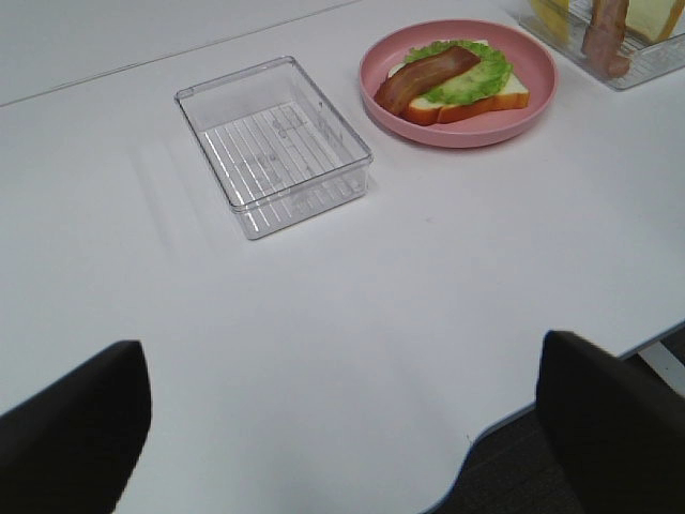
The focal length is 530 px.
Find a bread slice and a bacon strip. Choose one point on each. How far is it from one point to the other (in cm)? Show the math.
Bread slice: pixel (653, 18), depth ~ 61.1 cm
Bacon strip: pixel (417, 77), depth ~ 55.5 cm
Difference in the image plane ~ 29.0 cm
Depth difference = 61.1 - 55.5 = 5.6 cm
Straight-line distance = sqrt(difference in the image plane**2 + depth difference**2) = sqrt(29.0**2 + 5.6**2) = 29.5 cm
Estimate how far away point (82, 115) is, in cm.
60.3
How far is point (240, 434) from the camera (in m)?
0.360
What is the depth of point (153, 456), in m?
0.354
